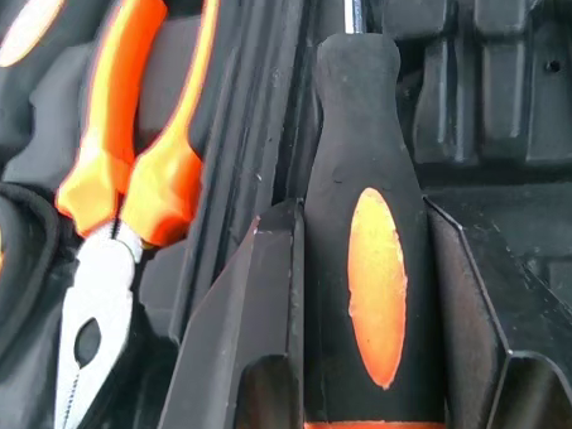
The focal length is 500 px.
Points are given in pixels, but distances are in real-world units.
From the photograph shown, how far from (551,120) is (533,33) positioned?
21mm

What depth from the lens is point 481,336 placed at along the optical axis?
0.06 metres

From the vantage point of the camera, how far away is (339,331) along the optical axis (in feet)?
0.24

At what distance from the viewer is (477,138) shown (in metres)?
0.11

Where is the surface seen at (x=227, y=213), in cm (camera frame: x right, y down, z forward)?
(-1.3, 0.0, 11.3)

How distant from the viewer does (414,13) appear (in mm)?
116

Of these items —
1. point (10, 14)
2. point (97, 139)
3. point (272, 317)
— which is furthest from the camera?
point (10, 14)

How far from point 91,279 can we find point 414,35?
99 mm

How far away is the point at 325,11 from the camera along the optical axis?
12.7 centimetres

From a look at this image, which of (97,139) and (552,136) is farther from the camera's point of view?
(97,139)

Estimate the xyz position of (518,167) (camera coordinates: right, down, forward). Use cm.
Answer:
(5.0, -1.0, 10.5)

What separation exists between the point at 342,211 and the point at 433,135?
0.128ft

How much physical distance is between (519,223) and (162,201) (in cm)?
8.2

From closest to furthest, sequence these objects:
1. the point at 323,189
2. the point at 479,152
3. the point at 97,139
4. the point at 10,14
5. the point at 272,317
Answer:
1. the point at 272,317
2. the point at 323,189
3. the point at 479,152
4. the point at 97,139
5. the point at 10,14

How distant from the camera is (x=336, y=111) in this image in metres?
0.09

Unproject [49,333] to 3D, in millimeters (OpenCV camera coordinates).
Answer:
(-60, 30, 133)

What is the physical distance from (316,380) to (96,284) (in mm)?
75

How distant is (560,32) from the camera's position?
10.9 centimetres

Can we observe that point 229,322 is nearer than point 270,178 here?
Yes

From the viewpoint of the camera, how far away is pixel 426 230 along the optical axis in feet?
0.27

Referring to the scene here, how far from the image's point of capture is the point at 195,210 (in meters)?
0.12
